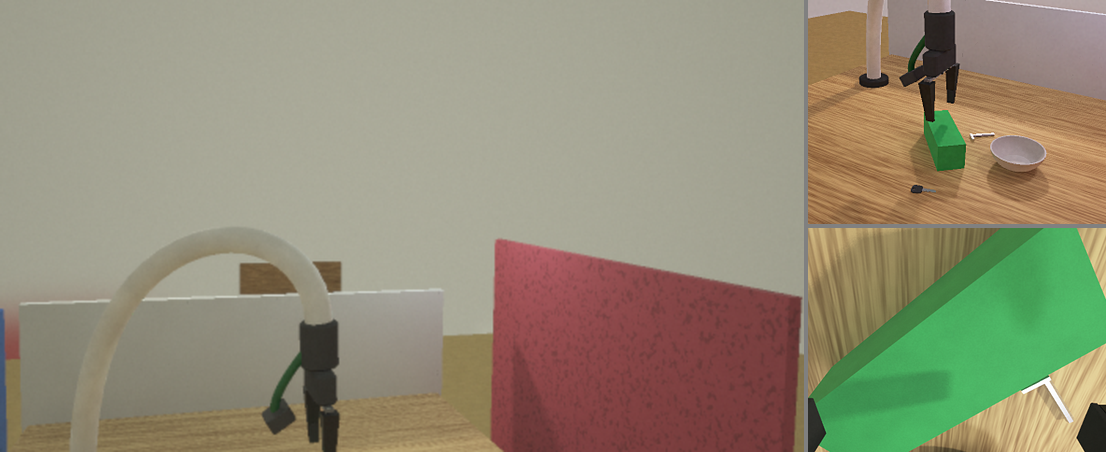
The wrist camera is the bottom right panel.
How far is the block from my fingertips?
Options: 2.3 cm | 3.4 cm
3.4 cm
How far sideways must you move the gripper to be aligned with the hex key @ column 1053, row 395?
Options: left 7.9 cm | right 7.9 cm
right 7.9 cm
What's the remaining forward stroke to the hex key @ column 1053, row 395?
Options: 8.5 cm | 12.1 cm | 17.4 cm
8.5 cm
